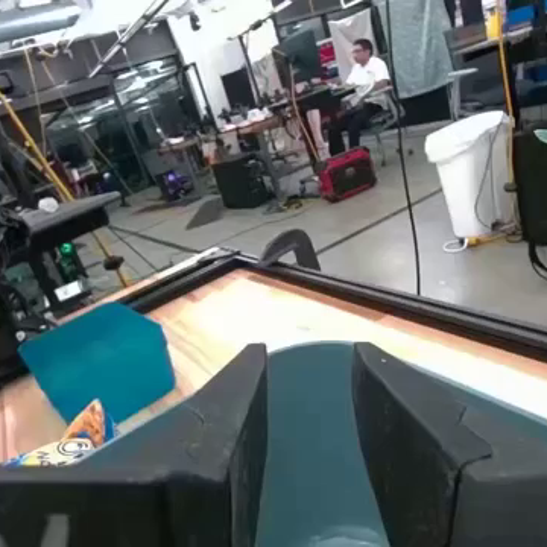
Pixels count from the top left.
Give me the side offset to the large teal bin near [316, 455], measured from the fingertips. Right: 0.016 m.
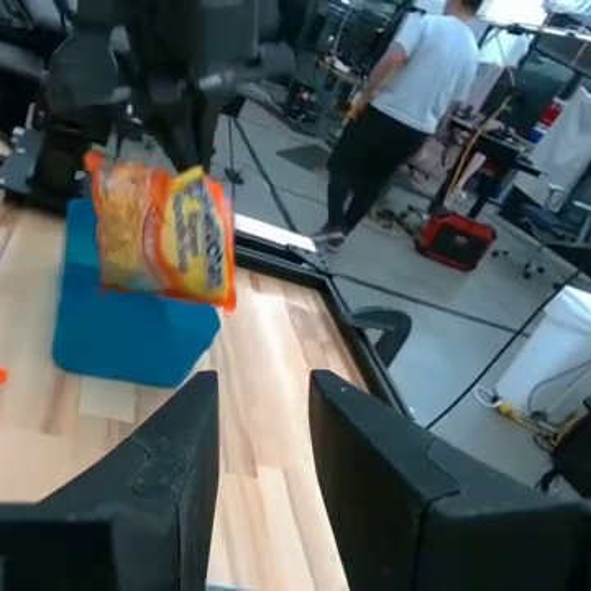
Give me the side offset to the orange packet near [169, 233], measured from the fingertips. Left: 0.044 m.
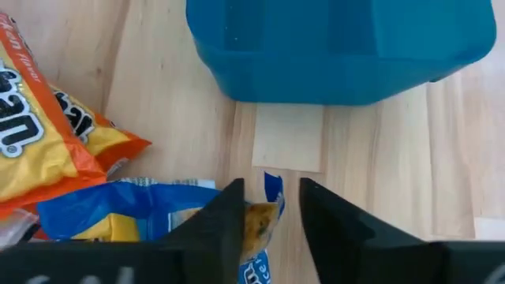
Give me the side offset to the blue-and-yellow packet near [150, 209], measured from the fingertips. Left: 0.054 m.
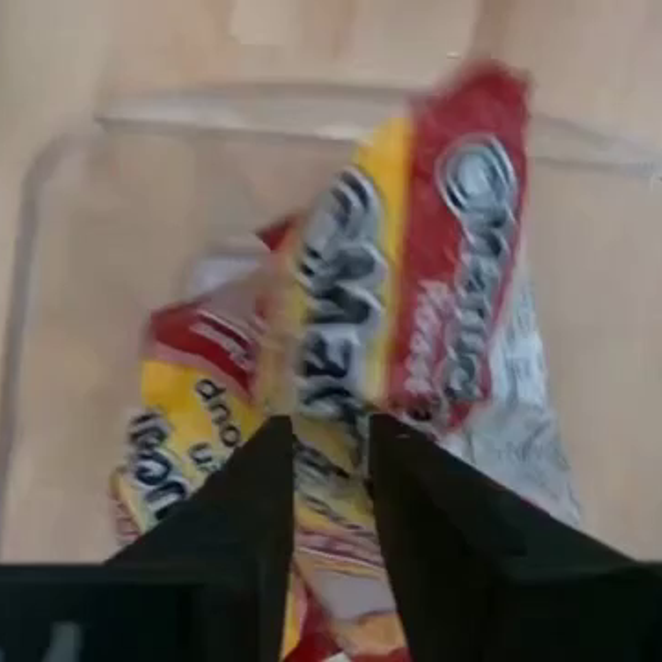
Give me the side offset to the red-and-yellow Maruchan packet near [405, 304], measured from the fingertips. Right: 0.012 m.
